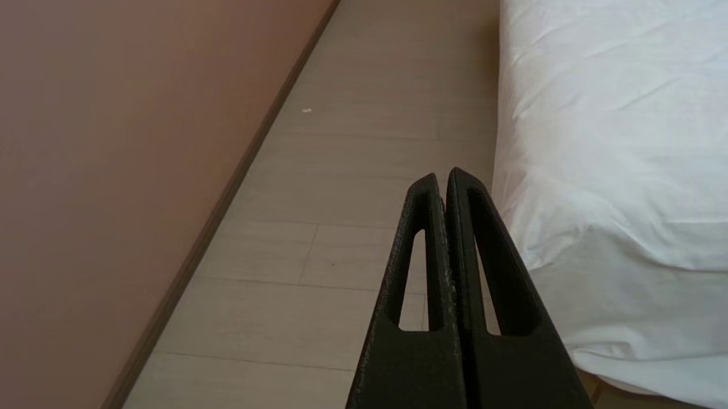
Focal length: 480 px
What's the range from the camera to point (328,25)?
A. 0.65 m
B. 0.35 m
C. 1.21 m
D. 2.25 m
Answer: D.
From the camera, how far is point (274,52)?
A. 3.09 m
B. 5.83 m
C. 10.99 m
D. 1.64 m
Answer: D.
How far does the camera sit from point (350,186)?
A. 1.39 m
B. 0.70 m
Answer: A.
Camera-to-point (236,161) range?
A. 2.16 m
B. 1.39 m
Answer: B.
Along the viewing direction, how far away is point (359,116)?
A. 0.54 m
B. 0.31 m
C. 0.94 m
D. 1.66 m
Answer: D.
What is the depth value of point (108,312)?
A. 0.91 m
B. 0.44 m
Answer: A.
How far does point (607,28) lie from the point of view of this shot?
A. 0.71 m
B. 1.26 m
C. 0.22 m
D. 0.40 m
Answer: A.
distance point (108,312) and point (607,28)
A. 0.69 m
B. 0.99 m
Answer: B.
